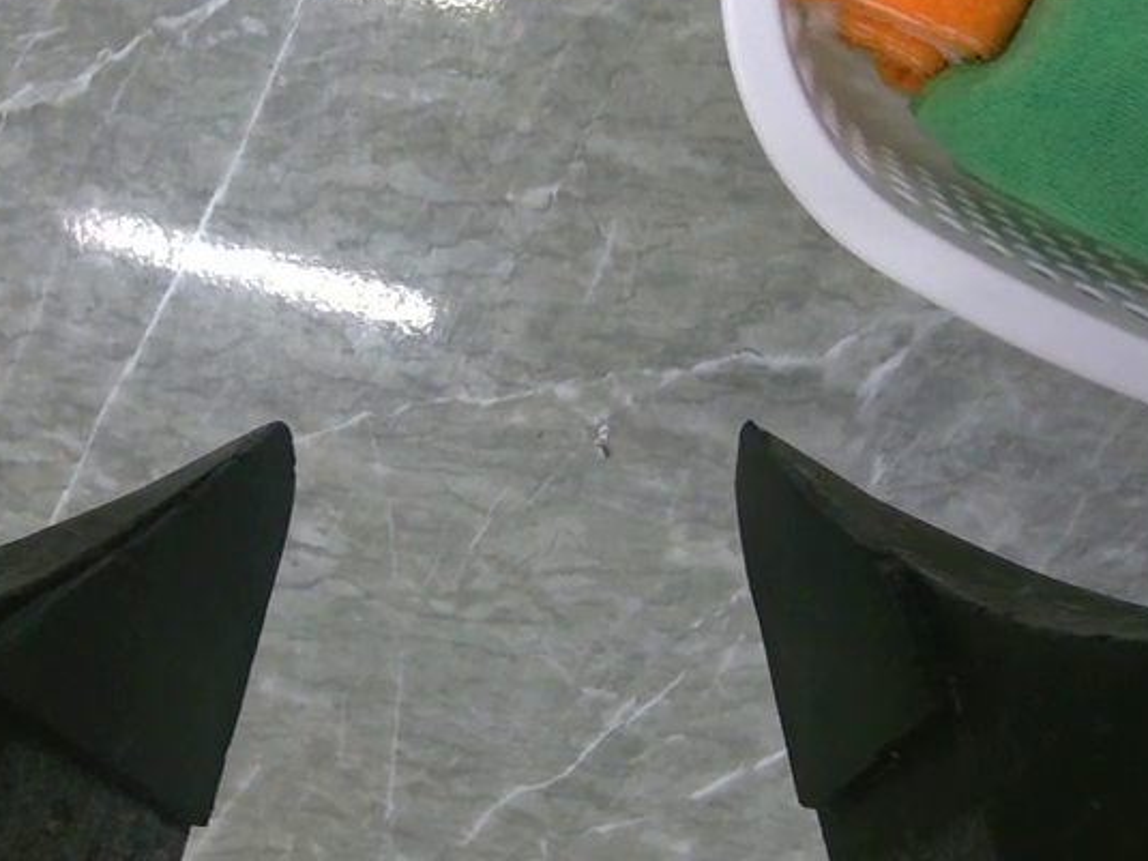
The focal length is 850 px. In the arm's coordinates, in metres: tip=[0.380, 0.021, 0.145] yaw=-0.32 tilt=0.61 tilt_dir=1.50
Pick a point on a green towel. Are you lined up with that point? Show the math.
Green towel: at (1084, 121)
Going straight down, the gripper lands at: (599, 285)
Gap right in the image ≈ 0.110 m
Gap up in the image ≈ 0.055 m
Image right, in the arm's axes = (cos(yaw), sin(yaw)) = (cos(-0.32), sin(-0.32)) = (0.949, -0.315)
Image up, in the arm's axes = (-sin(yaw), cos(yaw)) = (0.315, 0.949)
Move = gap right × image right + gap up × image up = 0.110 × (0.949, -0.315) + 0.055 × (0.315, 0.949) = (0.122, 0.018) m
New position = tip + move = (0.380, 0.021) + (0.122, 0.018) = (0.502, 0.039) m
Distance to move = √(0.122² + 0.018²) = 0.123 m
Lined up (within 0.02 m)? 0.123 ≥ 0.02, so no
